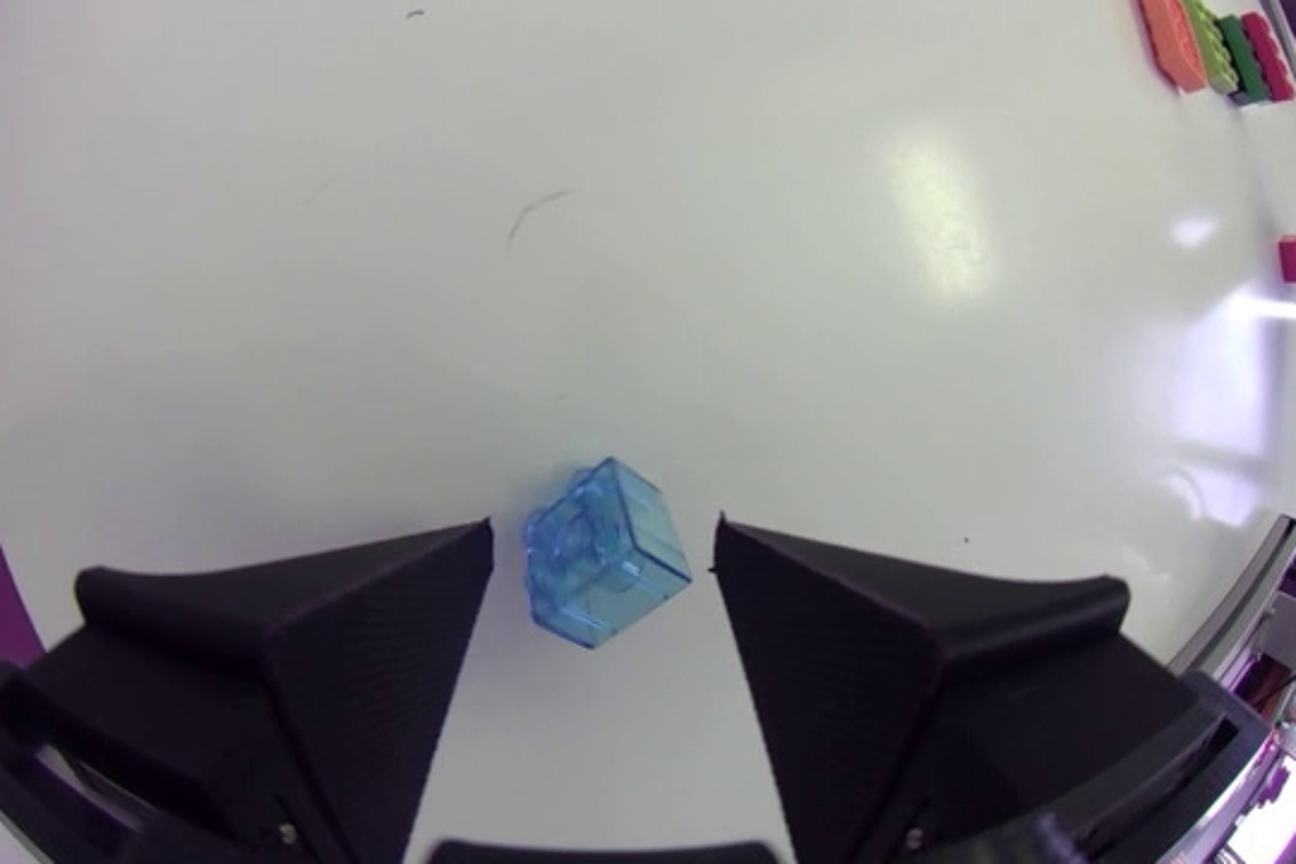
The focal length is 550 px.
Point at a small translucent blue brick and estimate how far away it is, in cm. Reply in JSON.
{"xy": [606, 558], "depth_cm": 12.1}
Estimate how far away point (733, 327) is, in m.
0.139
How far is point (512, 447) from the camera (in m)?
0.142
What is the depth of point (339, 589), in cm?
6.4
